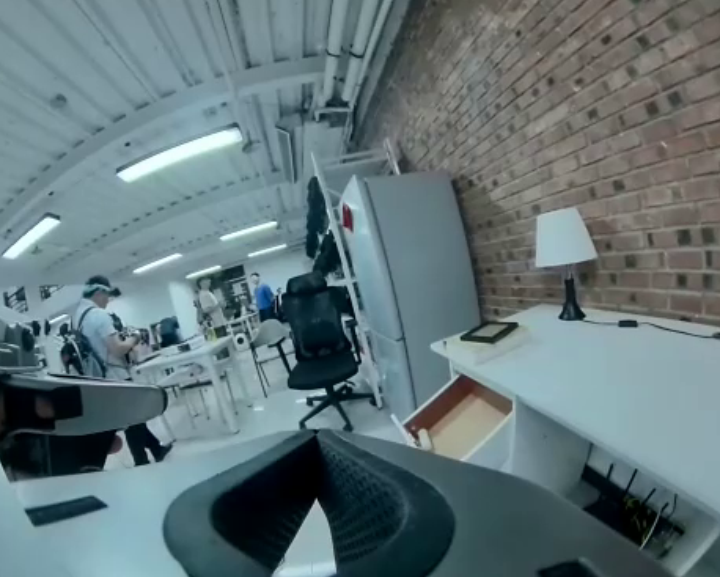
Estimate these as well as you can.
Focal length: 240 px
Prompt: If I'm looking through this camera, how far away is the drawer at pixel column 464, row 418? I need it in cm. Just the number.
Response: 75.0

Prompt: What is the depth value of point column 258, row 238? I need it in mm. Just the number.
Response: 4214

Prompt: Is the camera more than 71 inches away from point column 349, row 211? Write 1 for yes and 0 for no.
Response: 0

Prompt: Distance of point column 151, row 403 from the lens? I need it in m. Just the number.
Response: 0.117

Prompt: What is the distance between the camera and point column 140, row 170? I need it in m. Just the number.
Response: 1.521

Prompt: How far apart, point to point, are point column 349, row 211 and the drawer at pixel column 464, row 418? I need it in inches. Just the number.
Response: 45.0

